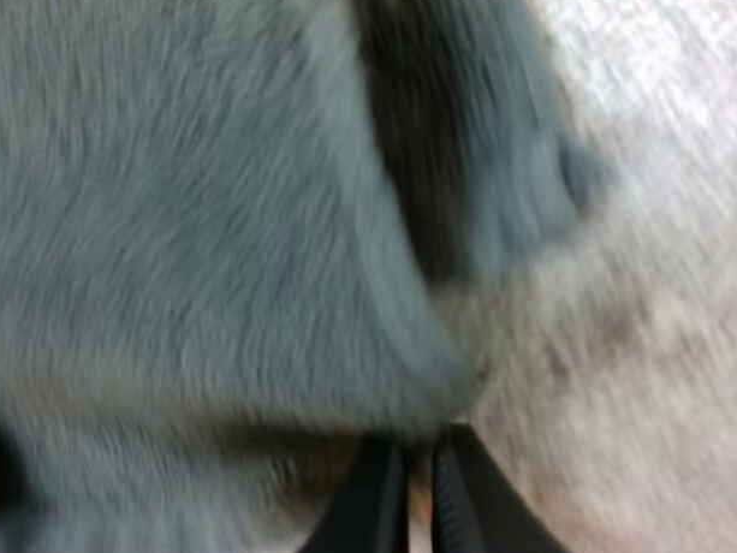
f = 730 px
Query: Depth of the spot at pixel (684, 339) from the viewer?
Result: Roughly 108 mm.
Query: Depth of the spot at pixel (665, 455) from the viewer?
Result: Roughly 111 mm.
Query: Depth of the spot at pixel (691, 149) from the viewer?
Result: Roughly 105 mm.
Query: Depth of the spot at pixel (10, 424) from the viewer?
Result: Roughly 153 mm.
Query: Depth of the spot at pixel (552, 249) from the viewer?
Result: Roughly 118 mm.
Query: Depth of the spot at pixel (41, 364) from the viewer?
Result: Roughly 148 mm.
